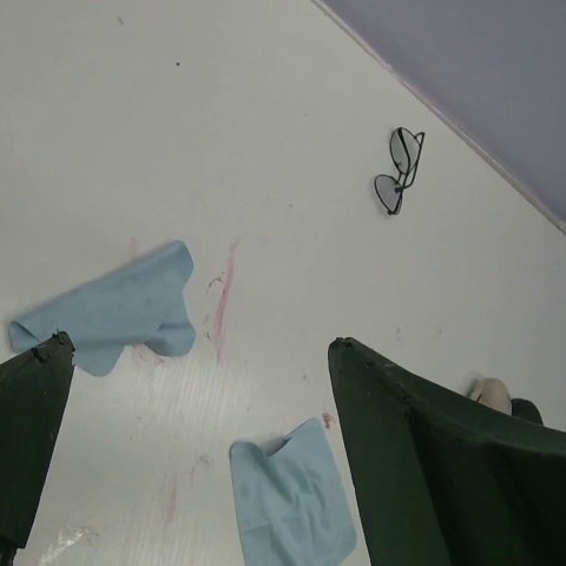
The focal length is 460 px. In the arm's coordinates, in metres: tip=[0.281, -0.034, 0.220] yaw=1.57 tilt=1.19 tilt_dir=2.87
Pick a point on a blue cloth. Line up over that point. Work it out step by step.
Blue cloth: pixel (291, 500)
Going straight down, the gripper lands at: (46, 375)
Error right in the image: about 0.218 m
Error up in the image: about -0.105 m
Image right, in the arm's axes = (cos(yaw), sin(yaw)) = (cos(1.57), sin(1.57)) = (0.001, 1.000)
Image up, in the arm's axes = (-sin(yaw), cos(yaw)) = (-1.000, 0.001)
Move = error right * image right + error up * image up = 0.218 * (0.001, 1.000) + (-0.105) * (-1.000, 0.001) = (0.105, 0.218) m
New position = tip + move = (0.281, -0.034) + (0.105, 0.218) = (0.386, 0.184) m
Distance to move = sqrt(0.105^2 + 0.218^2) = 0.242 m
Lined up to begin with (within 0.02 m)? 0.242 >= 0.02, so no
